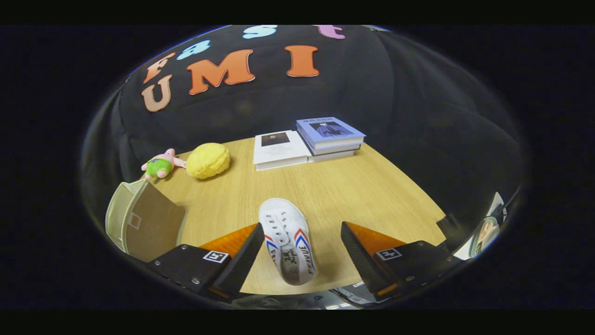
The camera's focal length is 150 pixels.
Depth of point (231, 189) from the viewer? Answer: about 38.8 cm
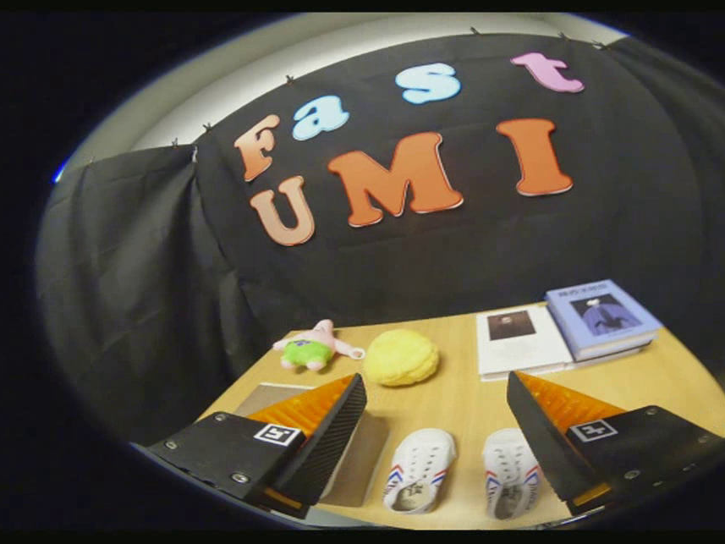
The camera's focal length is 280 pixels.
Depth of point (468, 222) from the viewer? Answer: about 71.9 cm
